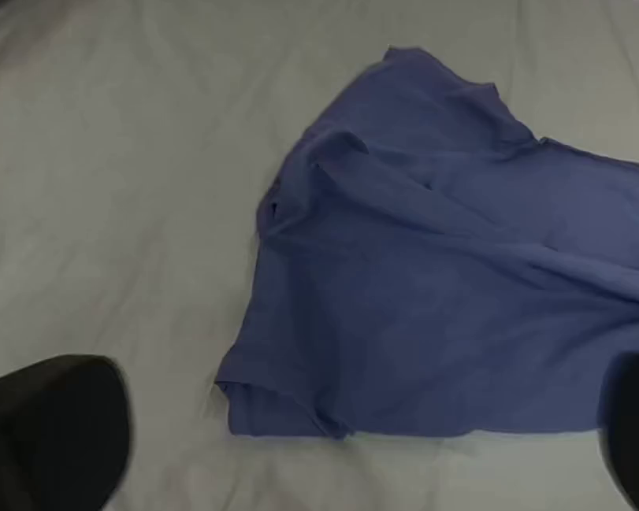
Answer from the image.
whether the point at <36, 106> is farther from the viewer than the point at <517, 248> Yes
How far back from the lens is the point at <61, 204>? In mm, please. Around 362 millimeters.
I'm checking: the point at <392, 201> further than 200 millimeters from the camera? Yes
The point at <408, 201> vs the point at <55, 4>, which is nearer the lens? The point at <408, 201> is closer to the camera.
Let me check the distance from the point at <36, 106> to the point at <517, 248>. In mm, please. I get 523 millimeters.
